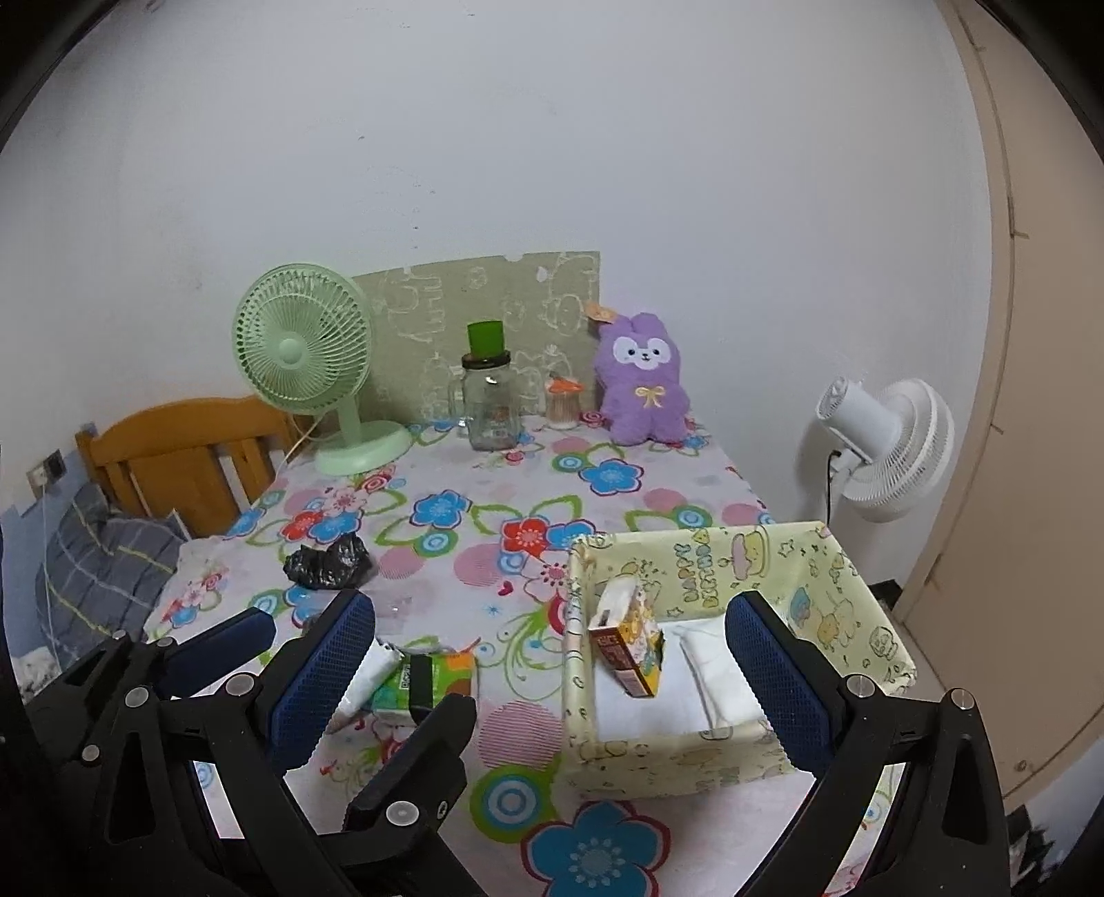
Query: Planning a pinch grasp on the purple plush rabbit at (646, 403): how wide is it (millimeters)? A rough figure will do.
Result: 121
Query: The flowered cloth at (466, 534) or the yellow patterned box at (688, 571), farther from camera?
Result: flowered cloth
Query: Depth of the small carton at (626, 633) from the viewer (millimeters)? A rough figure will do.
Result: 238
